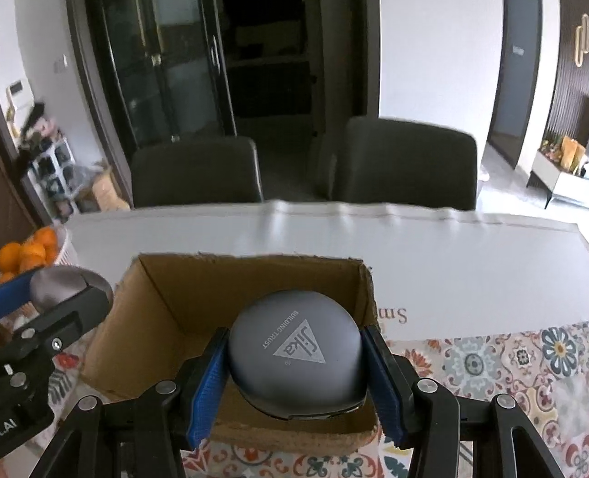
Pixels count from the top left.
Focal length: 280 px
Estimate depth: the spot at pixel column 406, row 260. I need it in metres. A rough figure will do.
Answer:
0.43 m
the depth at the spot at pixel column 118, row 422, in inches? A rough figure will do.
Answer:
2 in
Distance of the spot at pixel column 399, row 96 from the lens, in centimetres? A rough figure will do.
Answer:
110 cm
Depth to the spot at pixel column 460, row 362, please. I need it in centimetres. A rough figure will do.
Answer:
29 cm
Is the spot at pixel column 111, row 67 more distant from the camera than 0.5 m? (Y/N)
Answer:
Y
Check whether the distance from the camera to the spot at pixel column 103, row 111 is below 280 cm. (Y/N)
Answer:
Y
